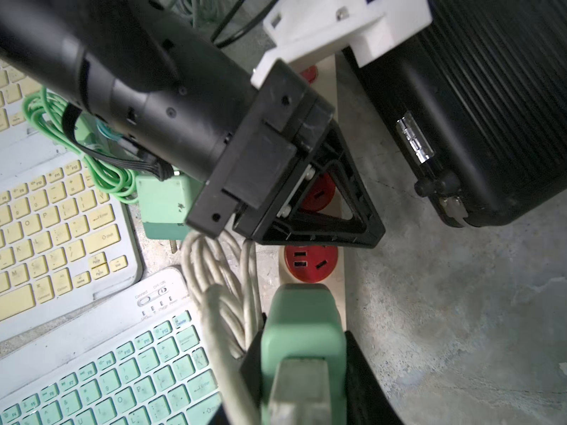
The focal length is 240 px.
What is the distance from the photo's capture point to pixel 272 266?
19.7 centimetres

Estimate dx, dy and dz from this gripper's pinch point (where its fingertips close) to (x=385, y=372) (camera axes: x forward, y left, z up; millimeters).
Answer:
(85, -72, -65)

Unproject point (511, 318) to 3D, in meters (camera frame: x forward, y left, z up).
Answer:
(0.174, -0.177, -0.077)

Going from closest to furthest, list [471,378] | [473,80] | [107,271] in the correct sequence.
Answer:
[473,80]
[471,378]
[107,271]

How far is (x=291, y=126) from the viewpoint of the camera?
9.1 cm

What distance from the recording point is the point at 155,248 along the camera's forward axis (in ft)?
0.690

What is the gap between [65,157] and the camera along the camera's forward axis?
0.731 feet

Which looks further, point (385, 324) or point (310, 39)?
point (385, 324)

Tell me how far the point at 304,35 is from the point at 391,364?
0.212 meters

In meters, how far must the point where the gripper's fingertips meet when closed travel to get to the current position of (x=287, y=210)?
0.056

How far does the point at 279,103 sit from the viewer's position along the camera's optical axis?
0.082 m

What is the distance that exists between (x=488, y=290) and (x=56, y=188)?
0.368 metres

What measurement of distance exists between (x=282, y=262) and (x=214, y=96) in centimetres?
10.9

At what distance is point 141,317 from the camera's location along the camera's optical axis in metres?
0.200

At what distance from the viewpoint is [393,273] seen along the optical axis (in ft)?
0.614

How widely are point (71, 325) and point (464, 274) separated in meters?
0.319

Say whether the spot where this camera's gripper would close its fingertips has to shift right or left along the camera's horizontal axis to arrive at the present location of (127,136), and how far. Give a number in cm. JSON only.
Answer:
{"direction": "left", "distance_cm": 7.8}

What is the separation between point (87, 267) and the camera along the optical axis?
21.2 centimetres

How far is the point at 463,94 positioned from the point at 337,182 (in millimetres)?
89

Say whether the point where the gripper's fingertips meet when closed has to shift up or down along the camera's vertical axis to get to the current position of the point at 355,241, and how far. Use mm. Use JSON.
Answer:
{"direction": "up", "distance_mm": 33}

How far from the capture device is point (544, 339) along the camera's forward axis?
0.170 metres

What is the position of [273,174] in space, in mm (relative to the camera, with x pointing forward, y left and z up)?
(87, 3, 13)

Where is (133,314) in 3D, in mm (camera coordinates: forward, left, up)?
(201, 119, -76)

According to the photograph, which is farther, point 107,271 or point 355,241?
point 107,271

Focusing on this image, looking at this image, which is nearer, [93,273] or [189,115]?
[189,115]

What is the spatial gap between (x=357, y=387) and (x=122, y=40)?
0.127 metres

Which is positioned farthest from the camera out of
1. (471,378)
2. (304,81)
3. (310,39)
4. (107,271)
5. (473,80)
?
(107,271)
